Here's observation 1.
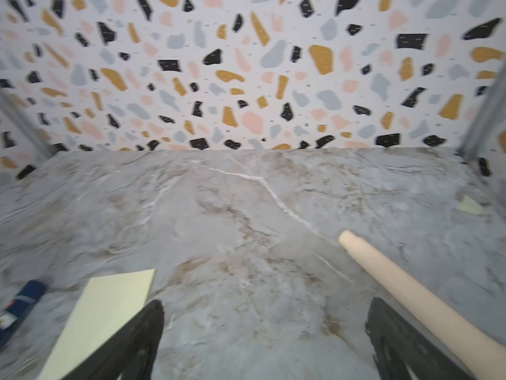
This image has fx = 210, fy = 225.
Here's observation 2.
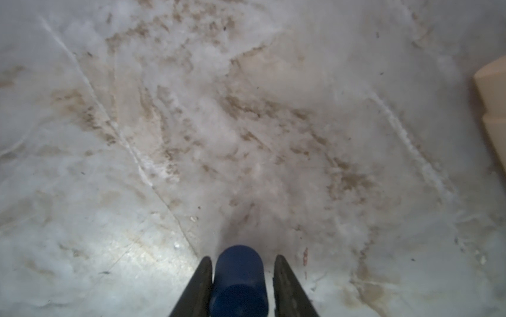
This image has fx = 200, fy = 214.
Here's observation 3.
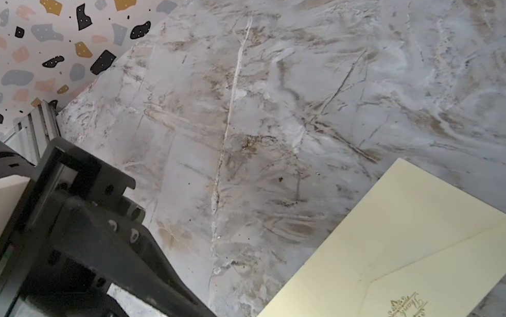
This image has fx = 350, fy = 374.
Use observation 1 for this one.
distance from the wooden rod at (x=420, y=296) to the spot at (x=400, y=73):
0.389 metres
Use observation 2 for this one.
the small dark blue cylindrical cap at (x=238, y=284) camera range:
0.080 metres
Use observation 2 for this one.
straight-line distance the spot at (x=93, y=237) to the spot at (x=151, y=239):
0.029 metres
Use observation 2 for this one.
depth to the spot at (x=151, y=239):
0.101 metres
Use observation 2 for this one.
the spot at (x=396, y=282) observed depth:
0.114 metres
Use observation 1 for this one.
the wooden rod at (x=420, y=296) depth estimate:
0.235 metres
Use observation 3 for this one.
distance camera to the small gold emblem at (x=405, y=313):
0.333 metres
